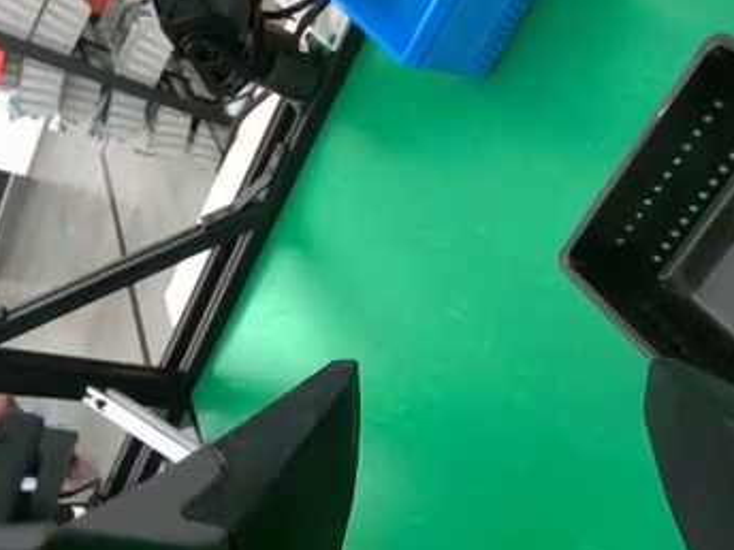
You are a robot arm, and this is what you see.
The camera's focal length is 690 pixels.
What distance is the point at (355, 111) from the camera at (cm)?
About 59.9 cm.
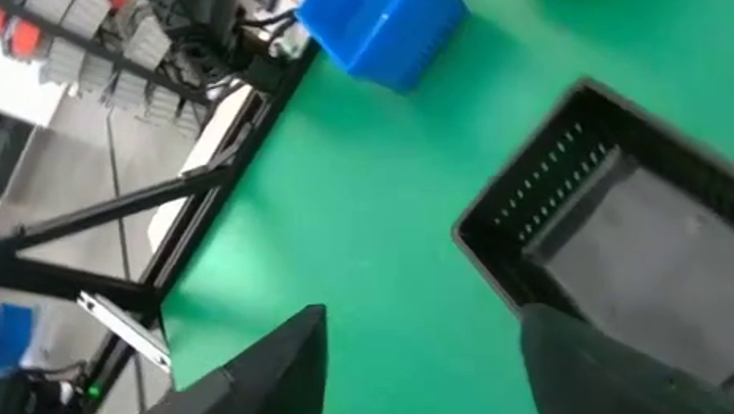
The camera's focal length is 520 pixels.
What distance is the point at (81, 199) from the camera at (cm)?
About 412.2 cm.
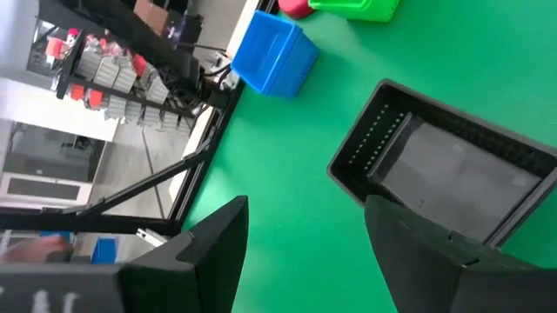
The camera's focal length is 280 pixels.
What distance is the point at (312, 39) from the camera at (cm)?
About 47.5 cm.
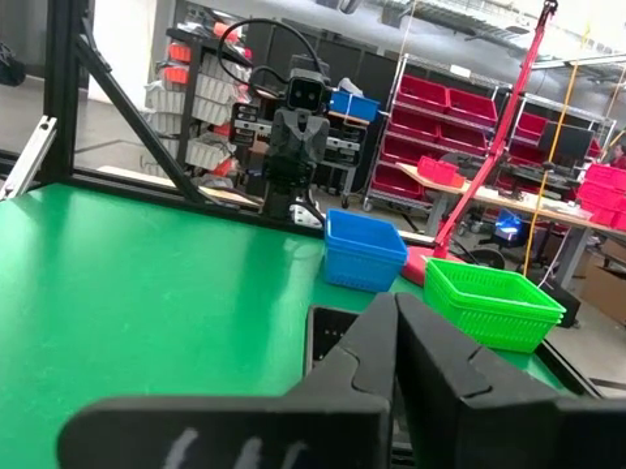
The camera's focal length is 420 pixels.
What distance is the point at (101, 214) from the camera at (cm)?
About 63.6 cm.
